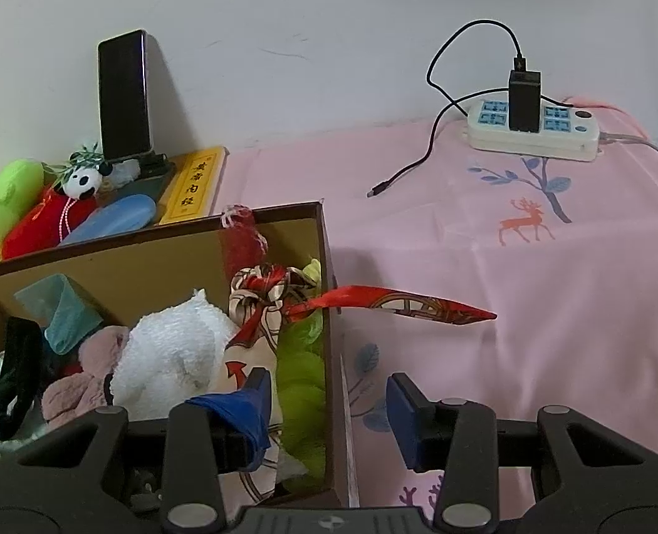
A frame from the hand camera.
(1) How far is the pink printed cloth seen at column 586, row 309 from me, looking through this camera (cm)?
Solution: 33.6
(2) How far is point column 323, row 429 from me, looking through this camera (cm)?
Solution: 19.4
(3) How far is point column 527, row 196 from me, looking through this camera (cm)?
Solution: 45.9
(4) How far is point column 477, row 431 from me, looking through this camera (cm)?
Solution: 8.0
